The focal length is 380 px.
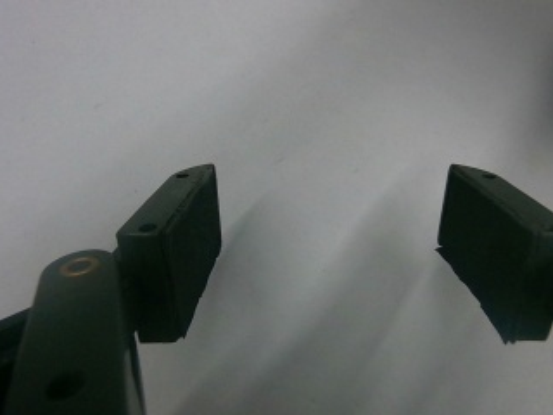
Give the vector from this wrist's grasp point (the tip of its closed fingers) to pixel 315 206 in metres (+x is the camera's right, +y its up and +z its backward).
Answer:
(-0.001, -0.004, -0.015)

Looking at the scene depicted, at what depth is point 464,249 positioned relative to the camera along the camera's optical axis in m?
0.090

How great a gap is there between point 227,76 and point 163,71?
0.023 metres

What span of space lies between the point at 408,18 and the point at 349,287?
114 millimetres

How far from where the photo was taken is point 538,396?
9.9 centimetres

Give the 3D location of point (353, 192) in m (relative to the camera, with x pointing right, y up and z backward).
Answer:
(0.026, 0.005, -0.124)

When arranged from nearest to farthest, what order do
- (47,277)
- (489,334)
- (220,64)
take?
(47,277)
(489,334)
(220,64)

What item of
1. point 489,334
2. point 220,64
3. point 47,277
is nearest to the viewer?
point 47,277

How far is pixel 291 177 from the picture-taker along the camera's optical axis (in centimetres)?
12.5

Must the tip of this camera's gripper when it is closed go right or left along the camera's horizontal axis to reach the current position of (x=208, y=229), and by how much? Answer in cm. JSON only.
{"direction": "left", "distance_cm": 3.1}

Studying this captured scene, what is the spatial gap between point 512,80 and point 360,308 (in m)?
0.110

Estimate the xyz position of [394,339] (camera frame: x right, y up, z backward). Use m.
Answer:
(0.035, -0.039, -0.107)

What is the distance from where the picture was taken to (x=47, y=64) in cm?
14.1

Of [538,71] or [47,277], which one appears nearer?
[47,277]

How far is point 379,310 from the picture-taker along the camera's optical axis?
11.0 cm

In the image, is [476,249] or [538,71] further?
[538,71]

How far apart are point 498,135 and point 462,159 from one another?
18mm

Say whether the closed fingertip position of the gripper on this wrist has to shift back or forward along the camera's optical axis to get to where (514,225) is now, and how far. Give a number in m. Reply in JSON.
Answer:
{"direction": "back", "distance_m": 0.033}

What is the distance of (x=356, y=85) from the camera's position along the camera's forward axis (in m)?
0.139

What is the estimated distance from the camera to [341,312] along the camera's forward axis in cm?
11.0

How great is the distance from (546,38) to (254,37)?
12.5 centimetres

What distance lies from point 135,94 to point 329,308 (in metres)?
0.099

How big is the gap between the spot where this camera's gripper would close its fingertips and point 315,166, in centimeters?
2.2

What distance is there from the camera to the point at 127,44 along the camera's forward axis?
0.145 metres

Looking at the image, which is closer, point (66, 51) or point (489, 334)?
point (489, 334)

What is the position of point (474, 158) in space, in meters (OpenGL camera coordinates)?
(0.071, 0.018, -0.129)

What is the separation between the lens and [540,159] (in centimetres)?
12.8
